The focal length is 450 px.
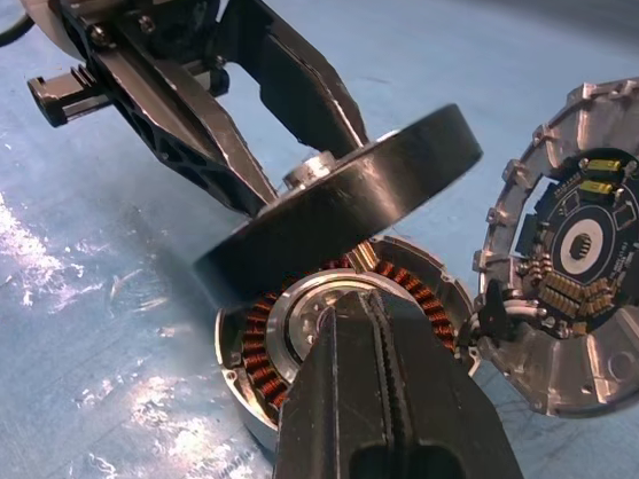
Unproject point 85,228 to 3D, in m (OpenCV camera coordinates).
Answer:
(-0.138, -0.006, 0.263)

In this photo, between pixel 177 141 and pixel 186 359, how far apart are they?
116mm

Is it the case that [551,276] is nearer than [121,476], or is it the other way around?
[551,276]

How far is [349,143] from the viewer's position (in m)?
0.135

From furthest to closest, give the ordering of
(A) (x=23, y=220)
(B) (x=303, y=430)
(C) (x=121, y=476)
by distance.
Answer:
(A) (x=23, y=220), (C) (x=121, y=476), (B) (x=303, y=430)

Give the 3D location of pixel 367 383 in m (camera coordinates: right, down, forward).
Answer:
(0.007, 0.021, 0.066)

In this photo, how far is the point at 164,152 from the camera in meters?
0.128

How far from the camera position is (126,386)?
191 millimetres

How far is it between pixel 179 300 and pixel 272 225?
0.481 feet

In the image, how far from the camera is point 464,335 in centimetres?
14.9

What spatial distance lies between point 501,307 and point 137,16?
0.459ft

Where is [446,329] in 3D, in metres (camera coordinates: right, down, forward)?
(0.043, 0.031, 0.152)

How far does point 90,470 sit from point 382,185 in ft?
0.517

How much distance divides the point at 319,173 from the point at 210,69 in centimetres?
7.8

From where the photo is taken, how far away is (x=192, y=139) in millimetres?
117

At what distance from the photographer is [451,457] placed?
5.7cm

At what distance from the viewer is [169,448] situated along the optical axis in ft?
0.562

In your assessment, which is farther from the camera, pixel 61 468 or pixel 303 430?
pixel 61 468

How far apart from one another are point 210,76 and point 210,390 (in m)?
0.125

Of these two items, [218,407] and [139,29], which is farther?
[218,407]

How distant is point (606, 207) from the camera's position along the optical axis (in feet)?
0.365

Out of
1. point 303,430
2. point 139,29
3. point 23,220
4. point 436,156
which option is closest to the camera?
point 303,430

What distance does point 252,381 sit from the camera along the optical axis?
0.449ft
